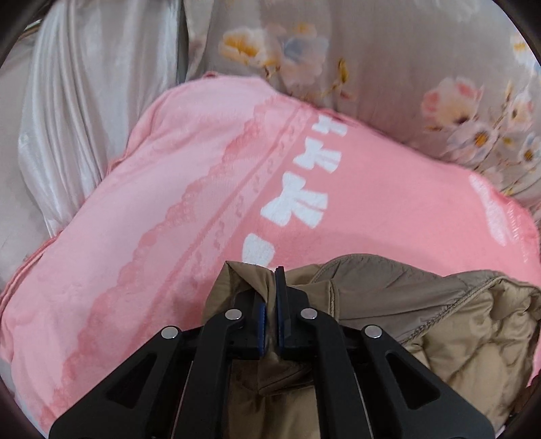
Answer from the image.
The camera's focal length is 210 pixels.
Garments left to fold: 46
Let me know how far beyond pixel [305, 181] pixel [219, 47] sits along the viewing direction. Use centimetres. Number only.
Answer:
5.8
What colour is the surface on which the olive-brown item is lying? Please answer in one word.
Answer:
Pink
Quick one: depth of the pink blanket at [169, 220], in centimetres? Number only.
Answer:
27.4
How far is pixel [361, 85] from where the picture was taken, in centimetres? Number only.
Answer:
41.3
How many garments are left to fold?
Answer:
46 garments
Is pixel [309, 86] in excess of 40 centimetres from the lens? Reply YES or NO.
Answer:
YES
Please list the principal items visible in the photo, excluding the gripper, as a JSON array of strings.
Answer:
["pink fabric with white bow shapes", "olive-brown garment or fabric", "floral fabric", "plain white or grey fabric"]
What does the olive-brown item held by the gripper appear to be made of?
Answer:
It appears to be made of a soft, shiny fabric.
